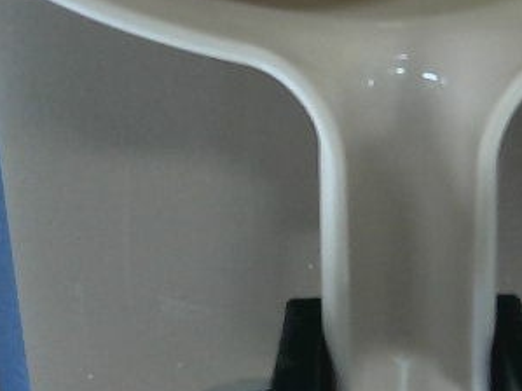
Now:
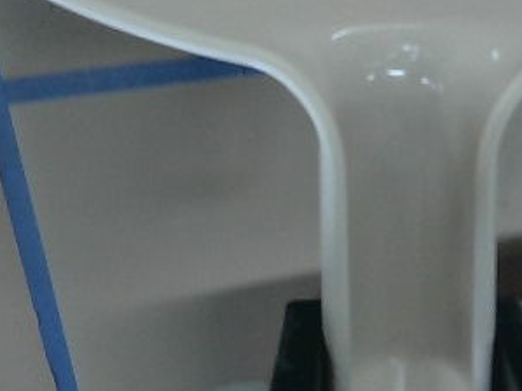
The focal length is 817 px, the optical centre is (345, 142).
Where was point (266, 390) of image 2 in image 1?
on the gripper
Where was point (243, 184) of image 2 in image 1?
out of view
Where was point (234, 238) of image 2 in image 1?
out of view
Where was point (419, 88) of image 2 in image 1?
moved
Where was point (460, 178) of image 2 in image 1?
moved
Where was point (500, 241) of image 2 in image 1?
out of view
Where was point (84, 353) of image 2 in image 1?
out of view
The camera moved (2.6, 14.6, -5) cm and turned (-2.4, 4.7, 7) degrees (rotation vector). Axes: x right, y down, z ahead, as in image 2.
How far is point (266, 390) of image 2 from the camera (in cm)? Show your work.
In image 1: it moves with the camera, so can't triangulate
Estimated depth ≈ 11.8 cm
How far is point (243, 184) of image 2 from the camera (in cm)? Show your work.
In image 1: out of view, so can't triangulate
Estimated depth ≈ 32.6 cm
